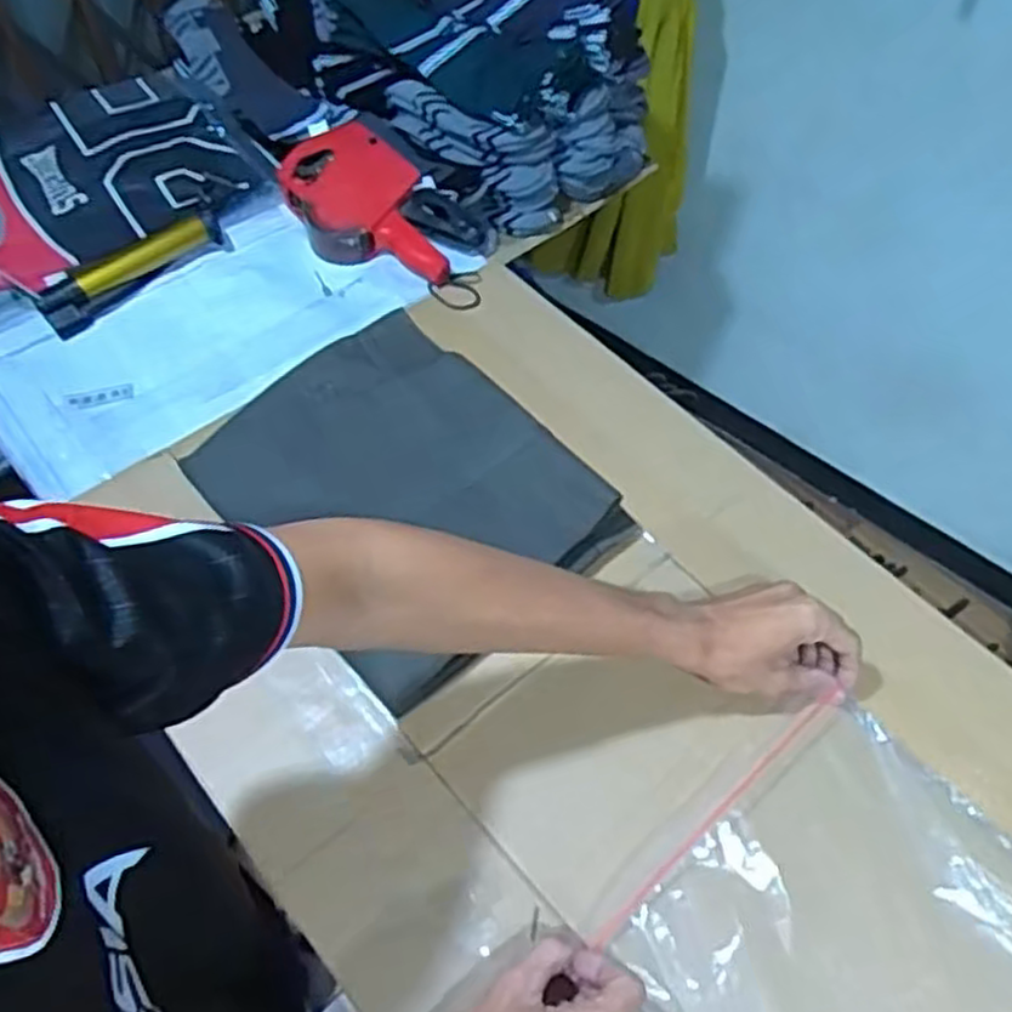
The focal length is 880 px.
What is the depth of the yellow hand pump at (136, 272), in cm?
86.8
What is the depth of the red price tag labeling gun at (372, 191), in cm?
92.0
